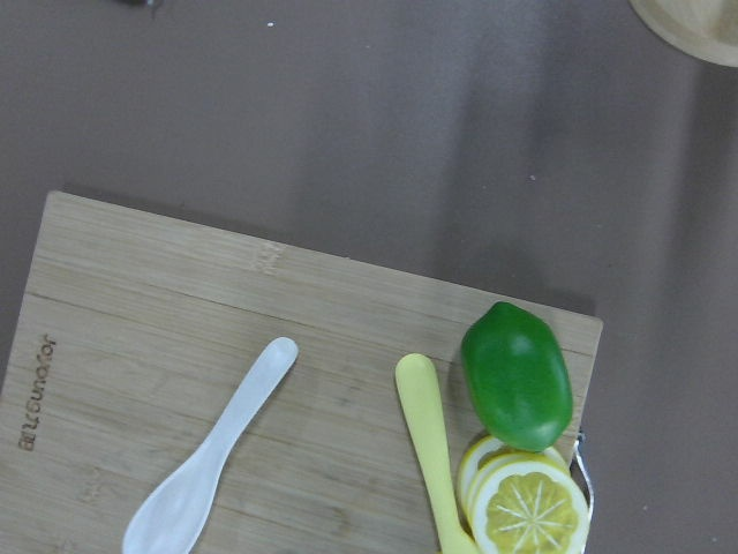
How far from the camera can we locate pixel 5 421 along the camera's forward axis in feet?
1.035

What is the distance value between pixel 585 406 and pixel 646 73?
0.188m

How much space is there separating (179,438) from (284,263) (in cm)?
11.6

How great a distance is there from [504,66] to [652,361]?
184 mm

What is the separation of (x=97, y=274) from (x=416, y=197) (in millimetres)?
192

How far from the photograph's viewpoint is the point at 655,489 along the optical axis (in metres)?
0.289

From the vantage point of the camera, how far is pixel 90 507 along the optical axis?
307 millimetres

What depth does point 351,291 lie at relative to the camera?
0.295 m

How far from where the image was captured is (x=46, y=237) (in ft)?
1.039

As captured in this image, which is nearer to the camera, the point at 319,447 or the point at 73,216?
the point at 319,447

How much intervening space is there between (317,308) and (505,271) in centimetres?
10.8

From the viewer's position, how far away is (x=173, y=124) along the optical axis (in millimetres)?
327

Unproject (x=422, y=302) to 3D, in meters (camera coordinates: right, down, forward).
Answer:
(0.028, 0.015, 0.290)

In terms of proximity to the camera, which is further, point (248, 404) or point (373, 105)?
point (373, 105)

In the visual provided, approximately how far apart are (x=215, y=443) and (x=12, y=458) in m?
0.133

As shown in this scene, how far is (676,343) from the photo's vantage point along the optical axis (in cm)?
29.0

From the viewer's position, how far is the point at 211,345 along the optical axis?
0.994 ft

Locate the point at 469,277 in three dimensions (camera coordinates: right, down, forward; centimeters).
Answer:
(5.7, 0.1, 30.4)

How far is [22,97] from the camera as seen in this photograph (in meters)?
0.339

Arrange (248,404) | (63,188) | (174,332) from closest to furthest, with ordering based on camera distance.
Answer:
(248,404) < (174,332) < (63,188)

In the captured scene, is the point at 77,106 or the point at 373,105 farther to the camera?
the point at 77,106

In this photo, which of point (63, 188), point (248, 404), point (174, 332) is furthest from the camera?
point (63, 188)

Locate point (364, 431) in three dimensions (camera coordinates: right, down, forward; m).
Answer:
(-0.003, 0.085, 0.292)
